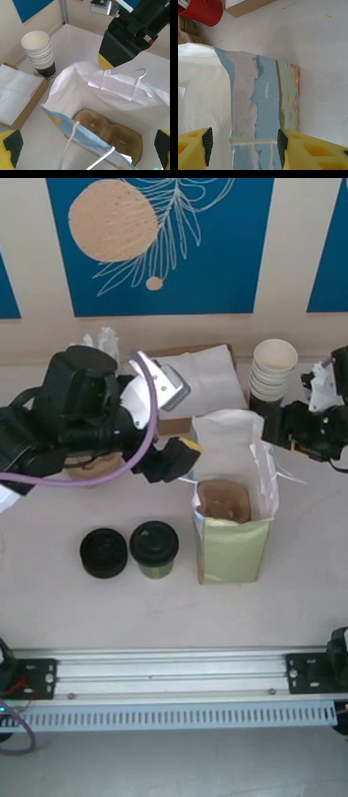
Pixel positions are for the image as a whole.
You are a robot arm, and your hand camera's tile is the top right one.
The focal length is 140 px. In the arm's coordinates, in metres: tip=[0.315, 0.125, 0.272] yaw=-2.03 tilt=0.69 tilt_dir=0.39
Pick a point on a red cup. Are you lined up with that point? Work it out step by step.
Red cup: pixel (197, 10)
Where the gripper would land if it went straight down: (305, 96)
Error right in the picture ≈ -0.254 m
Error up in the picture ≈ 0.221 m
Picture right, in the arm's axes = (cos(yaw), sin(yaw)) = (cos(-2.03), sin(-2.03)) = (-0.443, -0.896)
Picture up, in the arm's axes = (-sin(yaw), cos(yaw)) = (0.896, -0.443)
Move = error right × picture right + error up × picture up = -0.254 × (-0.443, -0.896) + 0.221 × (0.896, -0.443) = (0.311, 0.130) m
Goal = tip + move = (0.315, 0.125) + (0.311, 0.130) = (0.626, 0.255) m
Distance to move = √(0.311² + 0.130²) = 0.337 m
Lined up (within 0.02 m)? 0.337 ≥ 0.02, so no
